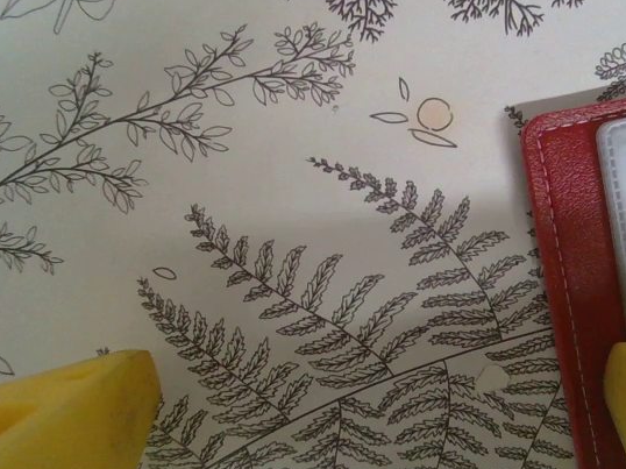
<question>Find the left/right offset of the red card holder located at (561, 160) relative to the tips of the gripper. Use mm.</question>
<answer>Right: 35 mm.</answer>
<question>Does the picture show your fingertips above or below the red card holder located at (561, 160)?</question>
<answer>Below.</answer>
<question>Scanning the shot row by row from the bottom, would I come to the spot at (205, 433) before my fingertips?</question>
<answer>Yes.</answer>
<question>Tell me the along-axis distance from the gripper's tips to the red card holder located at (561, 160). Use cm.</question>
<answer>Around 1.5 cm.</answer>
